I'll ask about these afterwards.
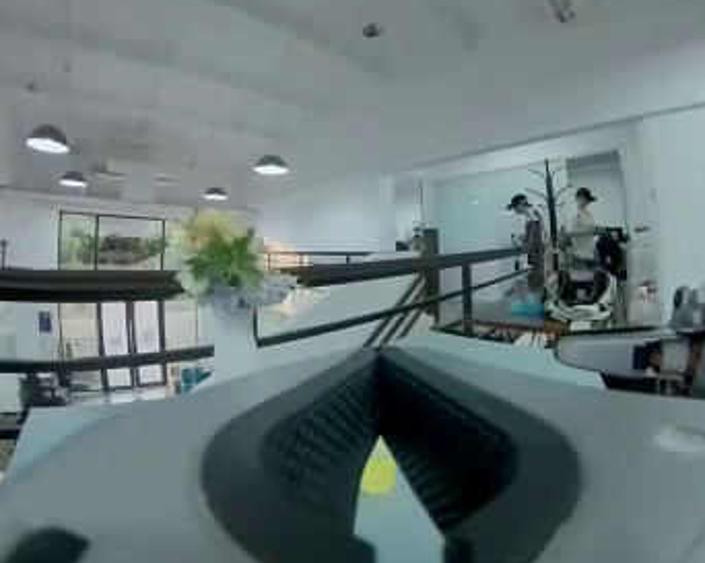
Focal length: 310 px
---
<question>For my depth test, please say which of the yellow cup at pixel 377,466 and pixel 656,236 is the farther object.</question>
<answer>It's pixel 656,236.</answer>
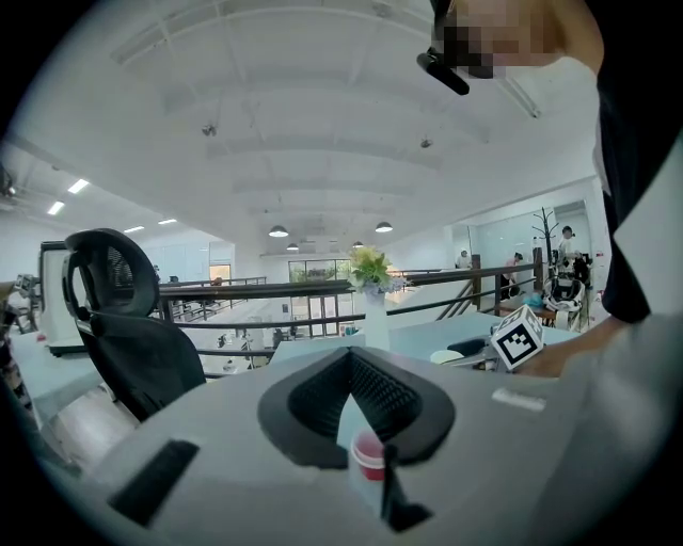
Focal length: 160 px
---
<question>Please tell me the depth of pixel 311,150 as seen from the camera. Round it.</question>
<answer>Looks like 9 ft.</answer>
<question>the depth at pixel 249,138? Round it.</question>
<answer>Estimated at 7 ft.</answer>
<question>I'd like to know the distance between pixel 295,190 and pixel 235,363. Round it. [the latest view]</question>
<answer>15 ft or so.</answer>
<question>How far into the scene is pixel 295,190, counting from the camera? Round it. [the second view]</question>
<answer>It's 13 ft away.</answer>
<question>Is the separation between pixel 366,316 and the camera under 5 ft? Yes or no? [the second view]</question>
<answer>yes</answer>
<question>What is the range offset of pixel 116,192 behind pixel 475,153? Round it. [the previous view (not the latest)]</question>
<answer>by 5 ft</answer>
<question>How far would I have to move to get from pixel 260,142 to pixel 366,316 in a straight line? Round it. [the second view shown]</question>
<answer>Straight line: 12 ft.</answer>
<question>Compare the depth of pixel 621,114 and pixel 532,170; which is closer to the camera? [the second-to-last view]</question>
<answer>pixel 621,114</answer>
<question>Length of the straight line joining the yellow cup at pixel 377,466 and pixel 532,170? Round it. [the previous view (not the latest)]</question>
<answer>Roughly 15 ft in a straight line.</answer>
